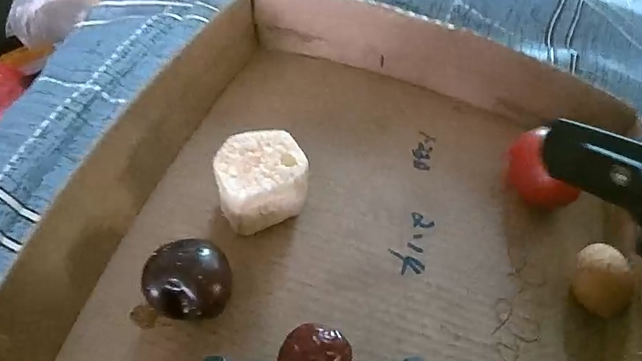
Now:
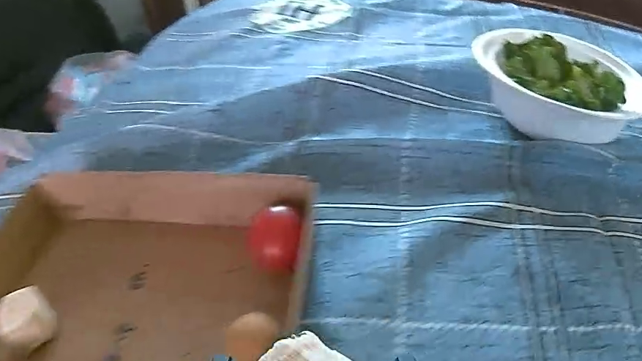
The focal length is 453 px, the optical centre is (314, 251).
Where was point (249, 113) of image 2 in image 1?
out of view
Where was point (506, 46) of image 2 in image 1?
out of view
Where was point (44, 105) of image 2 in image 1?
out of view
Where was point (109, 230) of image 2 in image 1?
[355, 78]
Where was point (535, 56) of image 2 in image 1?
out of view
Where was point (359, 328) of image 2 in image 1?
out of view
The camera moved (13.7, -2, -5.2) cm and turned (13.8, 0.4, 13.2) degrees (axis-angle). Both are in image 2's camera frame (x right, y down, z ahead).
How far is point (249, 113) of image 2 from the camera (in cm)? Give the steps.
In image 1: out of view, so can't triangulate
Estimated depth ≈ 32.6 cm
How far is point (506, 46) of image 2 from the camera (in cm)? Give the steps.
In image 1: out of view, so can't triangulate
Estimated depth ≈ 31.2 cm
